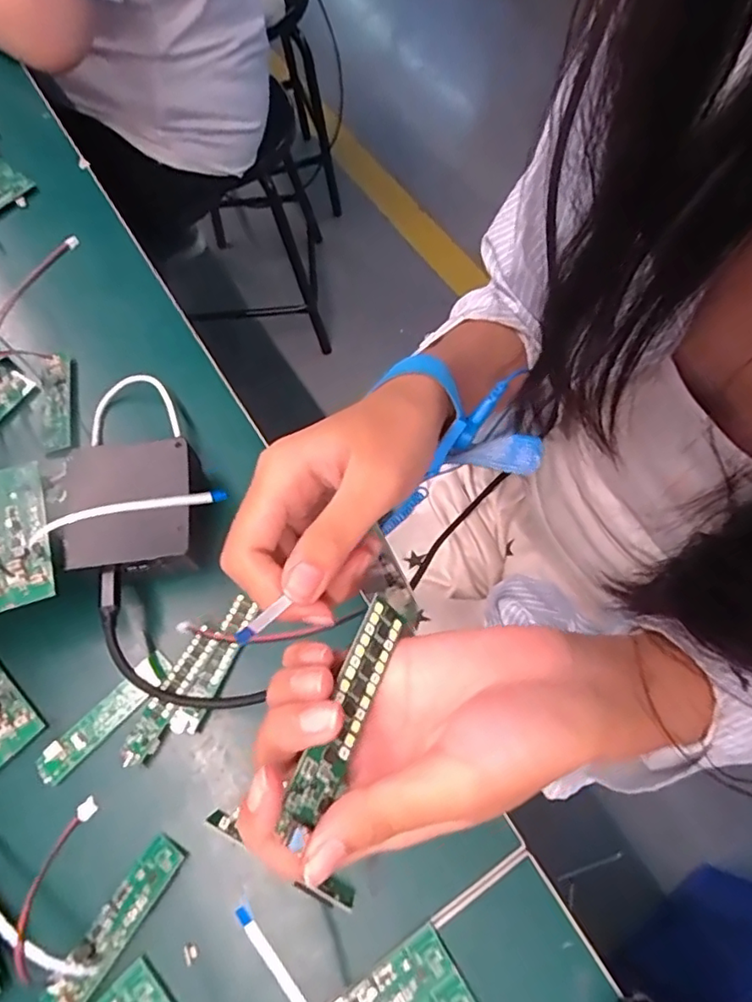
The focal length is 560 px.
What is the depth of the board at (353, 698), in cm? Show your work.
Opposite edges: (396, 611), (288, 847)
Physical span ≈ 8.9 cm
Span in the image = √((396 - 288)² + (847 - 611)²) = 260 px
Distance from the camera = focal length × physical span / span in the image = 560 × 8.9 / 260 = 19.2 cm
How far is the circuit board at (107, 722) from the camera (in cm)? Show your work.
Opposite edges: (39, 777), (166, 658)
Physical span ≈ 9.8 cm
Span in the image = √((166 - 39)² + (777 - 658)²) = 174 px
Distance from the camera = focal length × physical span / span in the image = 560 × 9.8 / 174 = 31.5 cm
